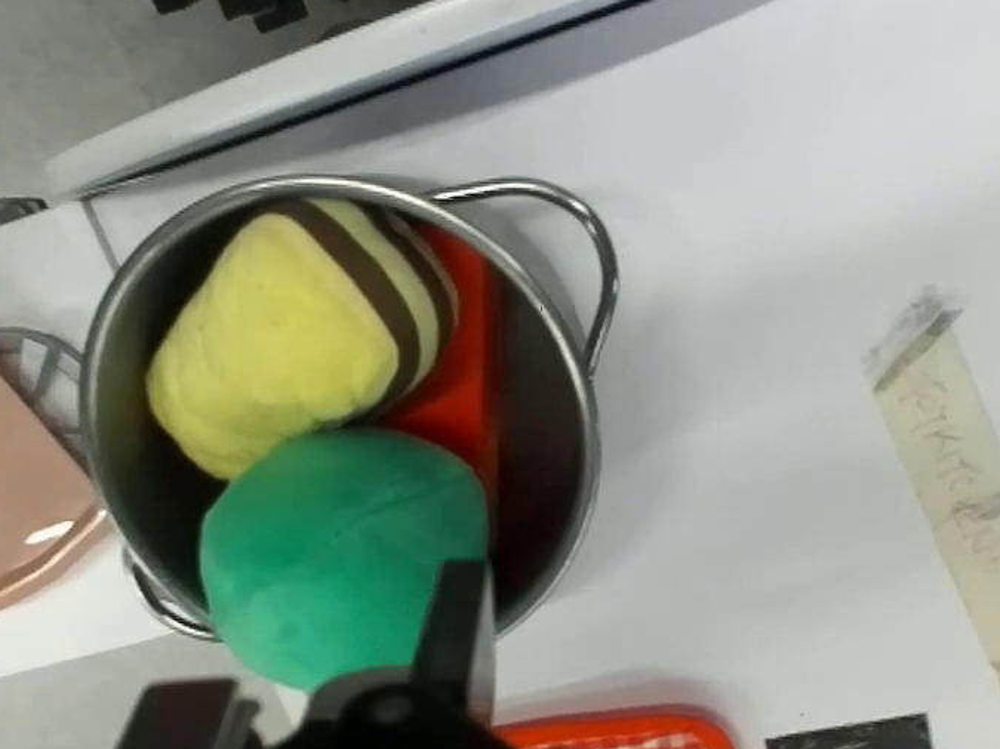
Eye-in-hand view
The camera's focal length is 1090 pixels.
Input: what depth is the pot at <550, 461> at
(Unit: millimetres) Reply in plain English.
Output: The estimated depth of the pot at <550, 461> from the camera is 273mm.
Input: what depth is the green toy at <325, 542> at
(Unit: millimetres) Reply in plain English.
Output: The estimated depth of the green toy at <325, 542> from the camera is 229mm.
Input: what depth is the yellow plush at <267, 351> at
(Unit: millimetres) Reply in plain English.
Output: The estimated depth of the yellow plush at <267, 351> from the camera is 234mm.
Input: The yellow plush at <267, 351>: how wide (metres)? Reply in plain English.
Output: From the image, the width of the yellow plush at <267, 351> is estimated at 0.047m.
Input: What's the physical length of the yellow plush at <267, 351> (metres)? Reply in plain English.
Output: A ruler laid along the yellow plush at <267, 351> would read about 0.079m.
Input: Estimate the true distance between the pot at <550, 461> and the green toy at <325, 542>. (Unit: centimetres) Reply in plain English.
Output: The real-world distance between the pot at <550, 461> and the green toy at <325, 542> is approximately 6.6cm.
